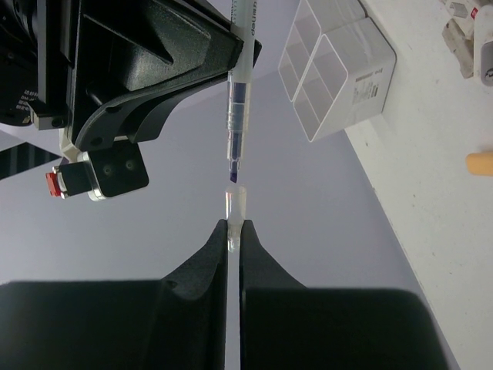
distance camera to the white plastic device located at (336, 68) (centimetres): 47.5
